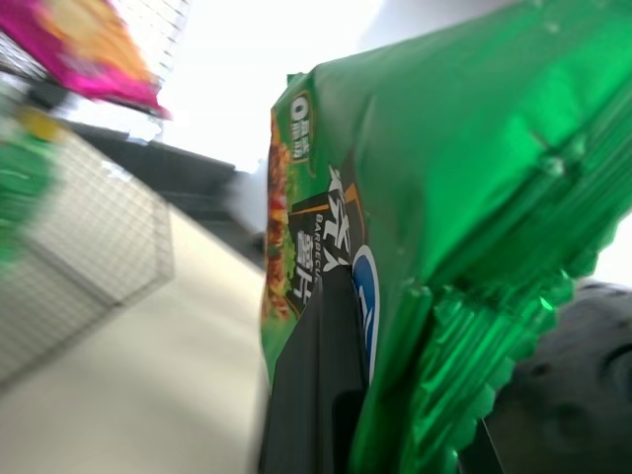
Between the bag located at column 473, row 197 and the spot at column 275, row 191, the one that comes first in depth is the bag located at column 473, row 197.
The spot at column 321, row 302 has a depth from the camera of 7.8 cm.
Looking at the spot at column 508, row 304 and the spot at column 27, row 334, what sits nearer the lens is the spot at column 508, row 304.
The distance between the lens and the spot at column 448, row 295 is 6.0 cm.
